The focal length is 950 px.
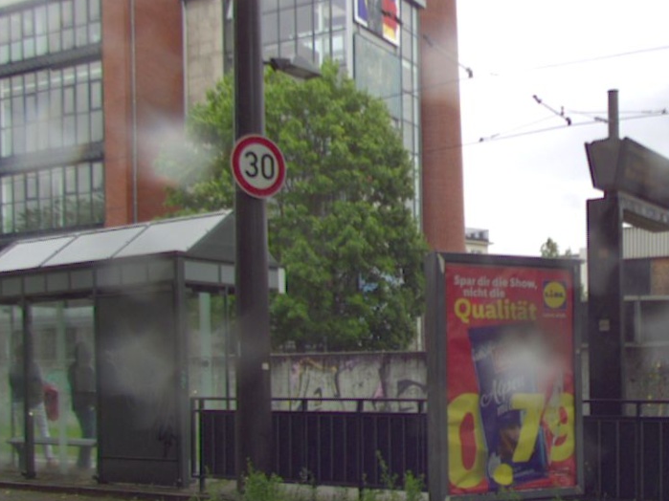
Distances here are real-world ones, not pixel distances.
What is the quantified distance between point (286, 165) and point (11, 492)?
18.0ft

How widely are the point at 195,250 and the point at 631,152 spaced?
5095mm

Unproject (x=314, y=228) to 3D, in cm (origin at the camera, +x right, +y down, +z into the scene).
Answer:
(-59, -69, 3247)

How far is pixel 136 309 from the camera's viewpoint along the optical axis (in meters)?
11.2

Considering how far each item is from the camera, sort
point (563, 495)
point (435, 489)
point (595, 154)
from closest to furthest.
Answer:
1. point (563, 495)
2. point (435, 489)
3. point (595, 154)

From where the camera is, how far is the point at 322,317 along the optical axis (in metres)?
33.1

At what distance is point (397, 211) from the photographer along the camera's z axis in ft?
108

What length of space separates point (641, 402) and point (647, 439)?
0.94ft

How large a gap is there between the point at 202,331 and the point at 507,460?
491 centimetres

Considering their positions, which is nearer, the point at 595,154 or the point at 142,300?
the point at 595,154

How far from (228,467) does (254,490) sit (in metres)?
1.67

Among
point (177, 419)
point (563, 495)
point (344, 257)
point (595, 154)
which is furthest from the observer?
point (344, 257)

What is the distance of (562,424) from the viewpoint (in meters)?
7.34

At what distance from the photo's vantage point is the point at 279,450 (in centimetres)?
977

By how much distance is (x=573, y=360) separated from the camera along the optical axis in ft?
24.2

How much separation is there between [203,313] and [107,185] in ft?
99.6

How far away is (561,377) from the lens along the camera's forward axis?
288 inches

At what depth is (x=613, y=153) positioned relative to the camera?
810cm

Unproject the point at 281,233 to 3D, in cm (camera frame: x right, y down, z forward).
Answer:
(-188, -54, 3664)

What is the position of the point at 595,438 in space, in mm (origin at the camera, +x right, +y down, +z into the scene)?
(2170, 1510, 7644)

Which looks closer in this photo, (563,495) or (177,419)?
(563,495)

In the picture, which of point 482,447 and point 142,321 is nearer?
point 482,447

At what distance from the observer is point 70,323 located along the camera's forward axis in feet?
39.9
